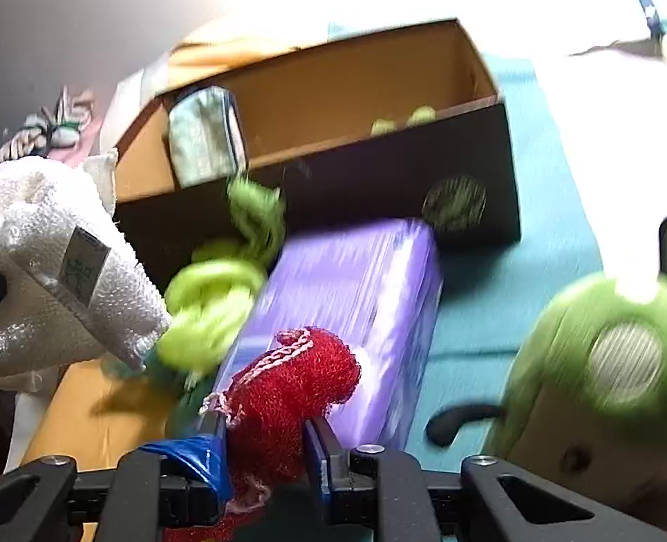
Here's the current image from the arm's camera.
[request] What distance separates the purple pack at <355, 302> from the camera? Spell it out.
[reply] Two hundred seventy-one millimetres.
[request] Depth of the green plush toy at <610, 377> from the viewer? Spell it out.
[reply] One hundred forty-two millimetres.
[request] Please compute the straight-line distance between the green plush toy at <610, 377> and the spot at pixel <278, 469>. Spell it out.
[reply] One hundred four millimetres.
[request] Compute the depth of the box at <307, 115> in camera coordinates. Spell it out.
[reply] Five hundred sixteen millimetres.
